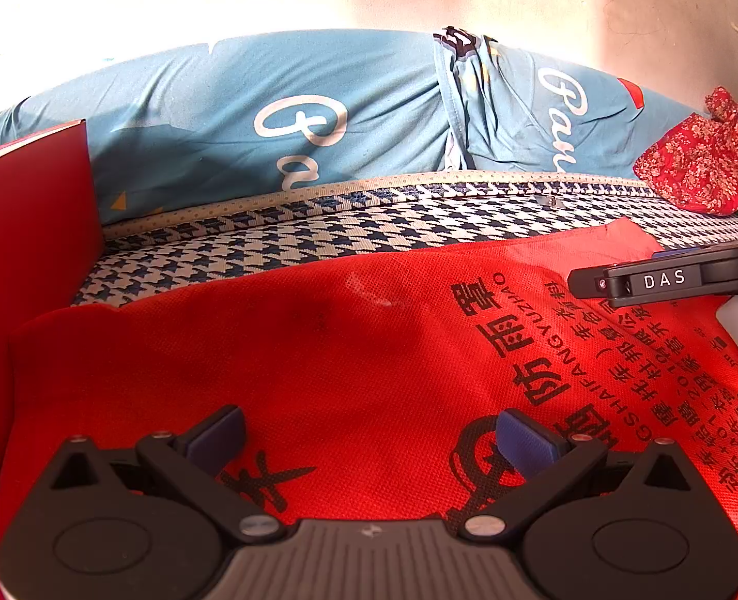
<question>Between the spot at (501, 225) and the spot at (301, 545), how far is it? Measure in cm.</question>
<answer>29.0 centimeters</answer>
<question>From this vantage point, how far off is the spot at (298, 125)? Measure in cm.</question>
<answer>32.2 centimeters</answer>
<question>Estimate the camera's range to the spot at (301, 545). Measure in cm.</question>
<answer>5.4 centimeters</answer>
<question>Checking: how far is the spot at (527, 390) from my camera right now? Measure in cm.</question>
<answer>16.5 centimeters</answer>
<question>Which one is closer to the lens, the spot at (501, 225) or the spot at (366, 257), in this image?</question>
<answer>The spot at (366, 257)</answer>
